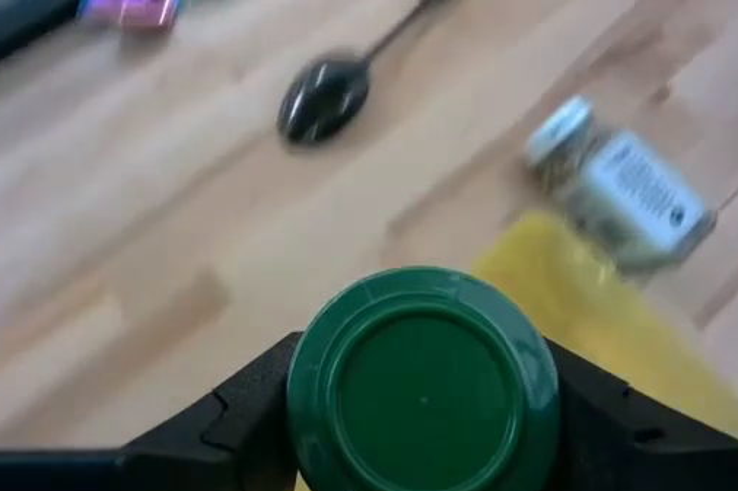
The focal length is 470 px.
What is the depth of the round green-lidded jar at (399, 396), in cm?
7.5
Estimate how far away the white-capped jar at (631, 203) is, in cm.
25.9
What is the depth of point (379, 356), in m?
0.075
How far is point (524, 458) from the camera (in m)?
0.072
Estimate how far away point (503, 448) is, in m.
0.071
